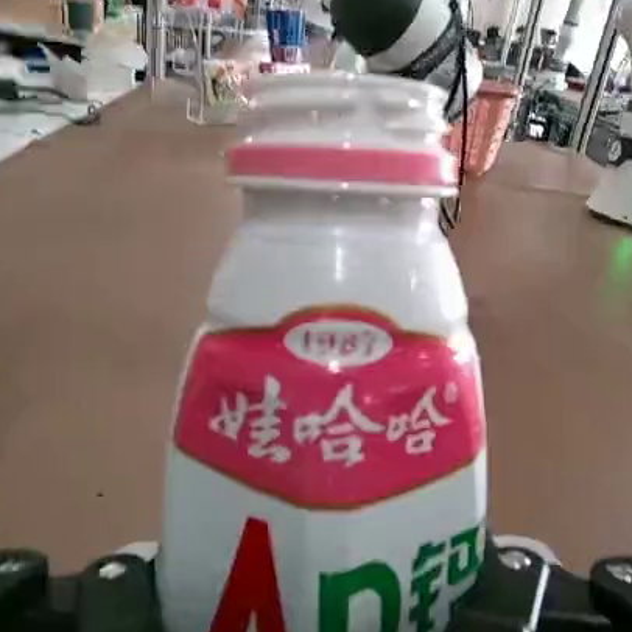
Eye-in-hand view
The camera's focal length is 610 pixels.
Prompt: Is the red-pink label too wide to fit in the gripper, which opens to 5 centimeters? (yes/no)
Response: no

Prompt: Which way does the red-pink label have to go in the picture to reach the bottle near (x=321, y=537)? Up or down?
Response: down

